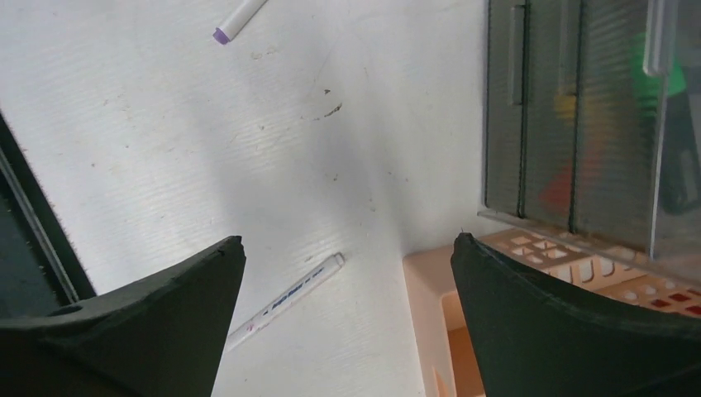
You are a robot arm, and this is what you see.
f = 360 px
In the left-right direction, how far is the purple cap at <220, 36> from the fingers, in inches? It comes to 3.9 in left.
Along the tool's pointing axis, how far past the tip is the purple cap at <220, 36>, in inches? Around 7.5 in forward.
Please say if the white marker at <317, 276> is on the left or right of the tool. My answer: left.
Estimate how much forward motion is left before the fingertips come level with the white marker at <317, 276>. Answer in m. 0.064 m forward.
